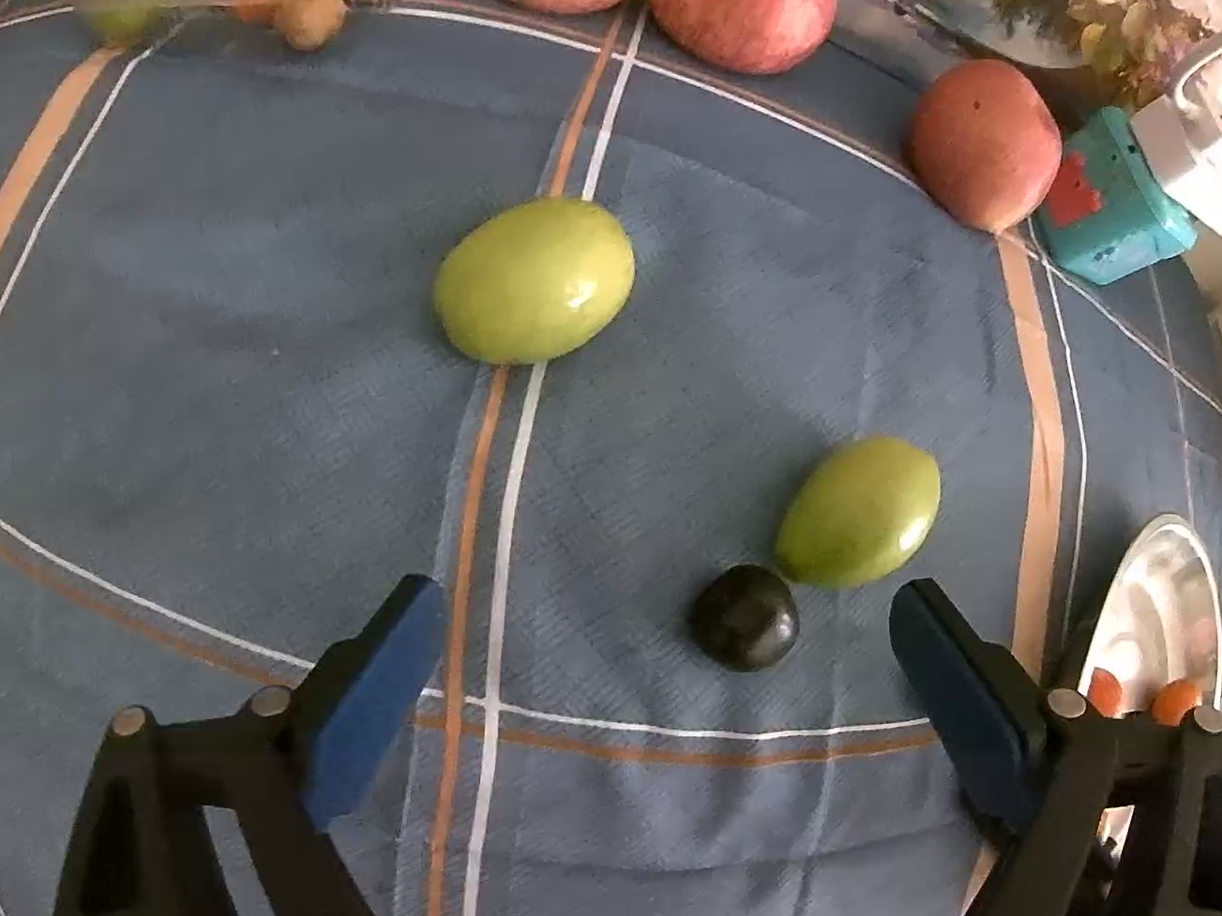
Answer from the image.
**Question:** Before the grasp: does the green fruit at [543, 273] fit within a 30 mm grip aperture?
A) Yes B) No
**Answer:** B

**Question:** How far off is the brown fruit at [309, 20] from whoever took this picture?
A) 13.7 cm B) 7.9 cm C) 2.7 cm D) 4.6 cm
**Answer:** A

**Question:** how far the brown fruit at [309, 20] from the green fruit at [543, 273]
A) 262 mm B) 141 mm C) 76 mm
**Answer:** B

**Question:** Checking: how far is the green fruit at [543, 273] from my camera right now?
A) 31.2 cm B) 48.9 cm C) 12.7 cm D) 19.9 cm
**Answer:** C

